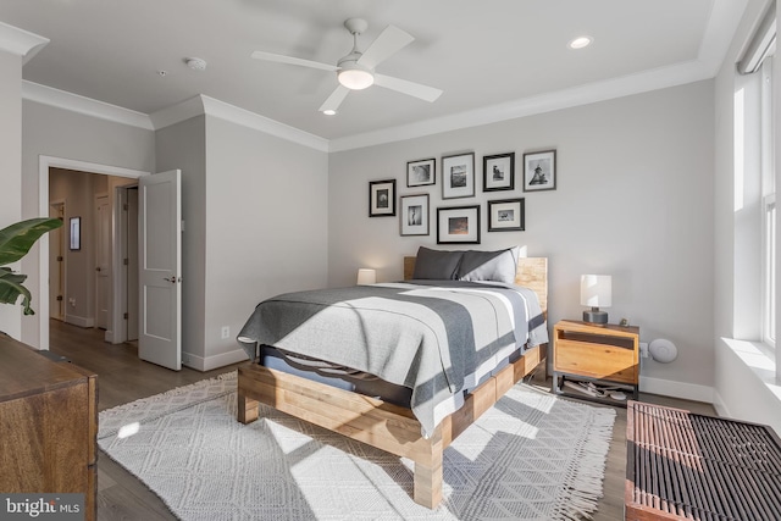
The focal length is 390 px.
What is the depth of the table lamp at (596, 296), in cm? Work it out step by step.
Edges: (596, 274), (596, 324)
Actual size ≈ 40.0 cm
Size in pixels = 324 - 274 = 50 px
Depth = focal length · actual size / size in pixels = 390 · 40.0 / 50 = 312.0 cm
